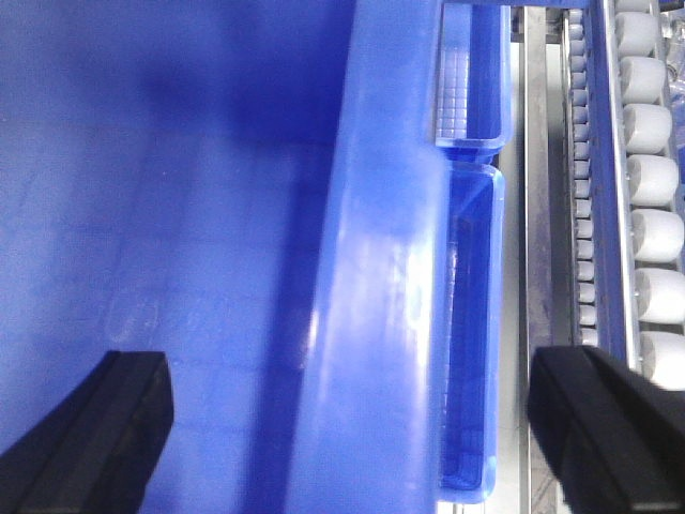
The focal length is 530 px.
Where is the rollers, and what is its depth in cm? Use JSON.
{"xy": [653, 150], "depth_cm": 32.2}
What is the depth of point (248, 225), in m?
0.288
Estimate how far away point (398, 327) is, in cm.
11.8
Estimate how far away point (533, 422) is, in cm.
11.5
